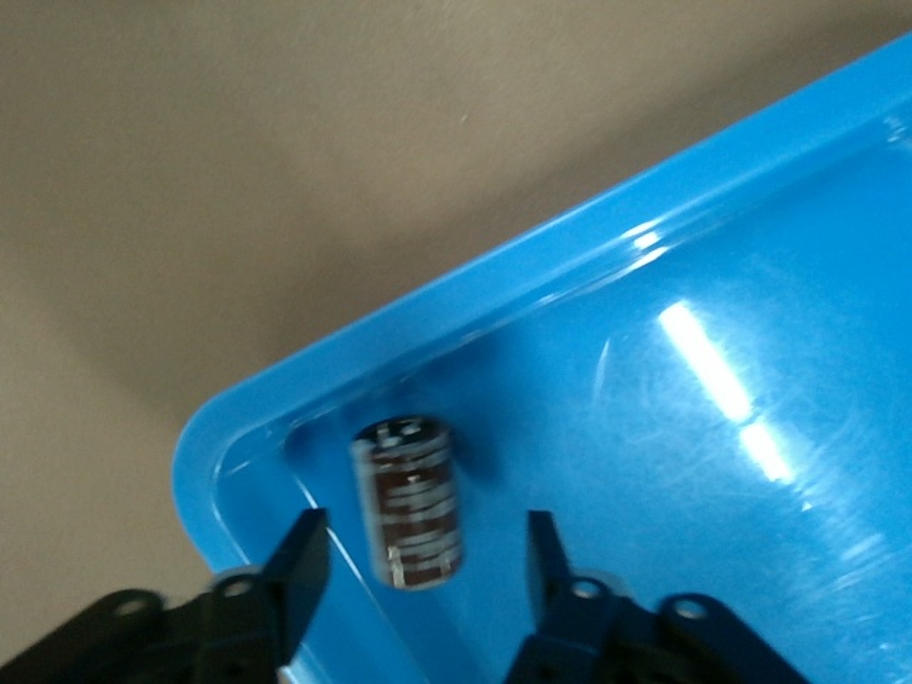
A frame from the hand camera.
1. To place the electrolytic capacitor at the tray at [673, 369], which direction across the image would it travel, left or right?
Right
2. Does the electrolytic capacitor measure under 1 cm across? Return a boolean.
False
